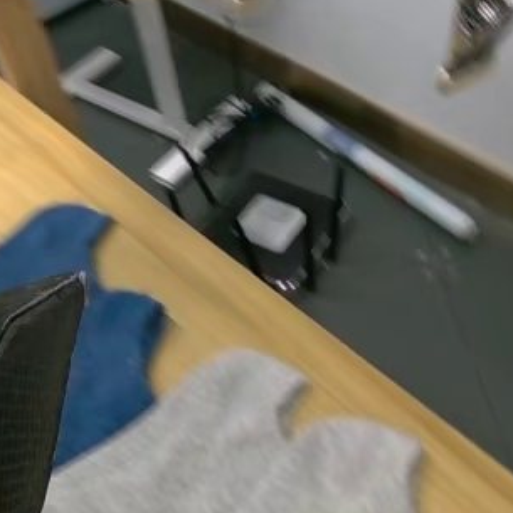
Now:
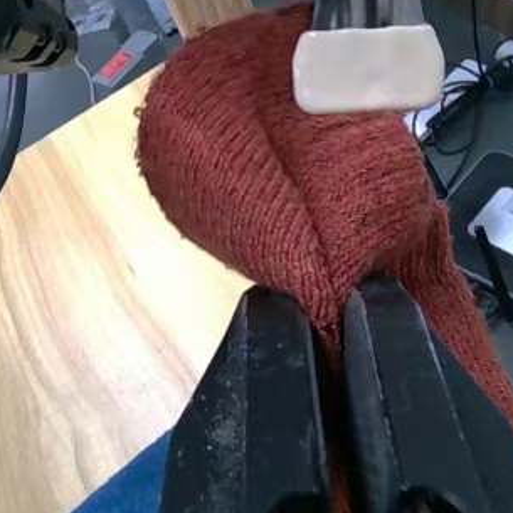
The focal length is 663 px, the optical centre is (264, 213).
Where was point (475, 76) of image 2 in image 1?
[241, 111]
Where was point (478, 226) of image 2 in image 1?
[239, 225]
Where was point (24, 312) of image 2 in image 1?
out of view
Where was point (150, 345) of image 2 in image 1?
out of view
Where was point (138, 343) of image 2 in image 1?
out of view
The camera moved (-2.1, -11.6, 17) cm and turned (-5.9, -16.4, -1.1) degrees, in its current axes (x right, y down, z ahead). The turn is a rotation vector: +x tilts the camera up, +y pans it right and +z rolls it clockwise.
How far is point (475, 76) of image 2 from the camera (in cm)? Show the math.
Same point in image 1: (241, 111)
Lens distortion: small
With the camera's turn undone = (241, 111) rotated by (5.9, 16.4, 1.1) degrees = (439, 36)
Parallax in y = 36 − 76 = -40 px
Pixels from centre = 36 − 213 = -177 px
Depth = (focal length × move down − pixels from centre × move ahead) / parallax = (663 × (-11.6) − (-177) × 17) / (-40) = (-7690.8 − (-3009)) / (-40) = -4681.8 / (-40) = 117.0 cm
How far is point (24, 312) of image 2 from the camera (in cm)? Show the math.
Same point in image 1: out of view, so can't triangulate
Estimated depth ≈ 39.4 cm
